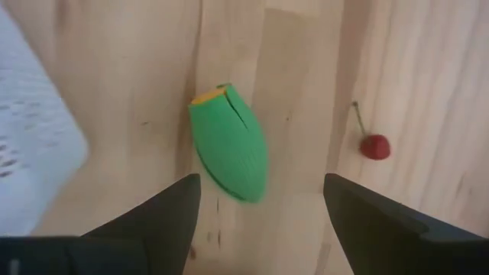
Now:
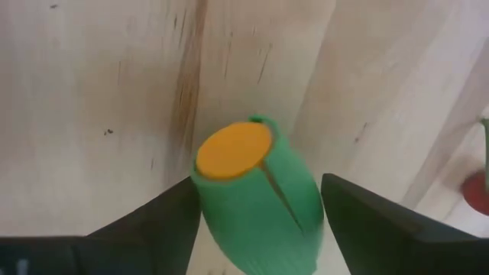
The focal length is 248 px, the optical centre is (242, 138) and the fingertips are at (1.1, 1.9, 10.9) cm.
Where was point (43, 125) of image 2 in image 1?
[108, 121]
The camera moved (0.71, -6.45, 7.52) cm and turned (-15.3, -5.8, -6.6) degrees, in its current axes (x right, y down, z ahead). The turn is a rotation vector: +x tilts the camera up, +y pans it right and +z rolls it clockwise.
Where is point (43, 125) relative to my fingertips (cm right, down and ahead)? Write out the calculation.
Match in image 1: (108, 121)
Lens distortion: small
With the camera's turn undone = (108, 121) rotated by (15.3, 5.8, 6.6) degrees = (138, 40)
Parallax in x = 138 − 43 = 95 px
Pixels from centre = 138 − 242 = -104 px
Depth = (focal length × move right − pixels from centre × move ahead) / parallax = (248 × 0.71 − (-104) × 7.52) / 95 = (176.08 − (-782.08)) / 95 = 958.16 / 95 = 10.1 cm
Right of the camera = (x − centre x) × depth / focal length = (43 − 242) × 10.1 / 248 = -8.1 cm
Down from the camera = (y − centre y) × depth / focal length = (125 − 138) × 10.1 / 248 = -0.5 cm
From the fingertips = (right, down, depth) − fingertips = (-8.1, -0.5, 10.1) − (1.1, 1.9, 10.9) = (-9.2, -2.4, -0.8) cm
If I closed now, would that point be between the fingertips? no
